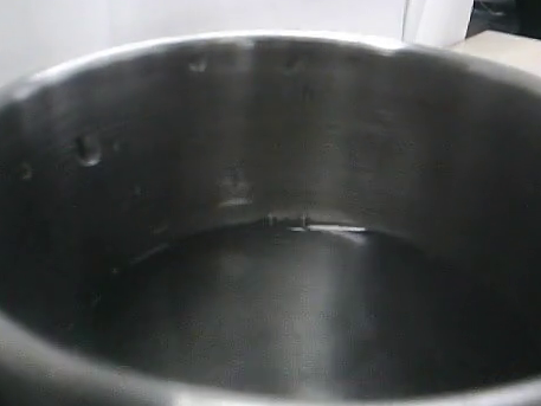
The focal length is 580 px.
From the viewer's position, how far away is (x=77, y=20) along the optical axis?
0.460 m

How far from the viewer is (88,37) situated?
0.471 metres

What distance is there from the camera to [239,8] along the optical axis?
0.574m

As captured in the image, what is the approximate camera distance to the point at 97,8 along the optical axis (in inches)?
18.45

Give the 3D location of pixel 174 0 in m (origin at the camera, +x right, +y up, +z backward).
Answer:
(-0.085, 0.181, -0.517)

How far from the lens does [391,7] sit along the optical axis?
2.450 ft

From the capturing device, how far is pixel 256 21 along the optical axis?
595mm

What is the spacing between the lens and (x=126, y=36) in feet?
1.623

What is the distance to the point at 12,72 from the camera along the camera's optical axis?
1.440ft

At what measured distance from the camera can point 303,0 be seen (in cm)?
63.7
